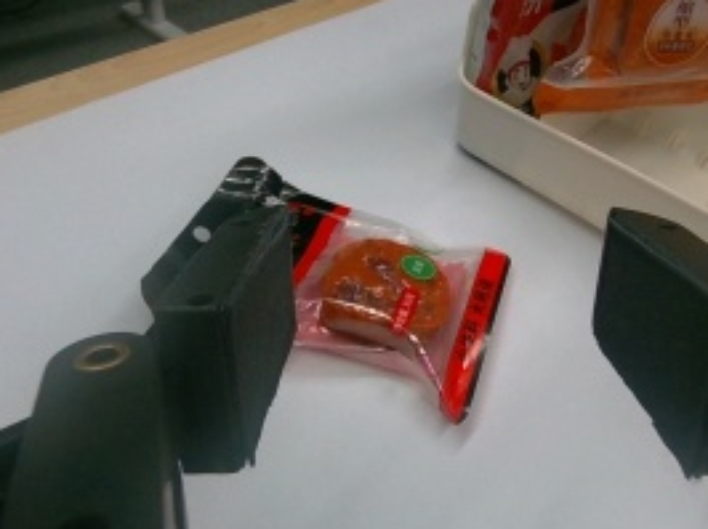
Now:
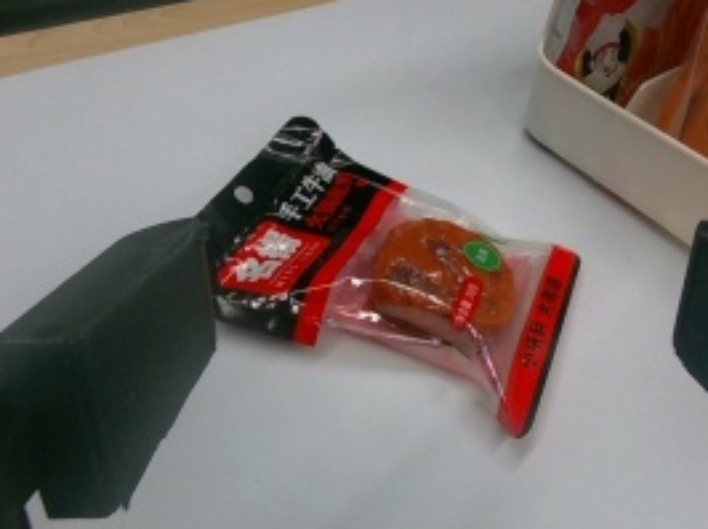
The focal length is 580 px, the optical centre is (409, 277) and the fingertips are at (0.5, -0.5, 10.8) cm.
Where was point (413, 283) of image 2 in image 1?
[357, 298]
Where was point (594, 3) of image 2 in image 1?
[500, 29]
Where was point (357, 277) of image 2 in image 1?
[307, 299]
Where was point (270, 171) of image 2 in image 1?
[224, 209]
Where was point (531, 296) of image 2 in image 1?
[465, 298]
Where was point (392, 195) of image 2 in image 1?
[337, 219]
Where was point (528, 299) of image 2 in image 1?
[463, 300]
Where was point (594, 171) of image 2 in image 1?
[522, 176]
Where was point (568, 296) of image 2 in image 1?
[499, 294]
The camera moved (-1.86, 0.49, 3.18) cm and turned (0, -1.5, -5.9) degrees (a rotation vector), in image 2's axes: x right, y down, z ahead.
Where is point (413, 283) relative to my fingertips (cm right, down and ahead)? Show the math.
Match in image 1: (357, 298)
Lens distortion: small
With the camera's turn undone = (357, 298) rotated by (0, 1.5, 5.9) degrees = (370, 293)
Parallax in x = 370 - 413 = -43 px
Pixels from centre = 370 - 409 = -39 px
Depth = (focal length * move right - pixels from centre * move ahead) / parallax = (580 * (-1.86) - (-39) * 3.18) / (-43) = (-1078.8 - (-124.02)) / (-43) = -954.78 / (-43) = 22.2 cm
Right of the camera = (x - centre x) * depth / focal length = (413 - 409) * 22.2 / 580 = 0.2 cm
Down from the camera = (y - centre y) * depth / focal length = (283 - 277) * 22.2 / 580 = 0.2 cm
Offset = (right, down, depth) - fingertips = (0.2, 0.2, 22.2) - (0.5, -0.5, 10.8) = (-0.3, 0.7, 11.4) cm
Would the fingertips close on that exact spot? no
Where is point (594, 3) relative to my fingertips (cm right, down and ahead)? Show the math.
Match in image 1: (500, 29)
Lens distortion: small
With the camera's turn undone = (500, 29) rotated by (0, 1.5, 5.9) degrees = (541, 39)
Parallax in x = 541 - 594 = -53 px
Pixels from centre = 541 - 409 = 132 px
Depth = (focal length * move right - pixels from centre * move ahead) / parallax = (580 * (-1.86) - 132 * 3.18) / (-53) = (-1078.8 - 419.76) / (-53) = -1498.56 / (-53) = 28.3 cm
Right of the camera = (x - centre x) * depth / focal length = (594 - 409) * 28.3 / 580 = 9.0 cm
Down from the camera = (y - centre y) * depth / focal length = (3 - 277) * 28.3 / 580 = -13.4 cm
Offset = (right, down, depth) - fingertips = (9.0, -13.4, 28.3) - (0.5, -0.5, 10.8) = (8.5, -12.9, 17.5) cm
Would the fingertips close on that exact spot? no
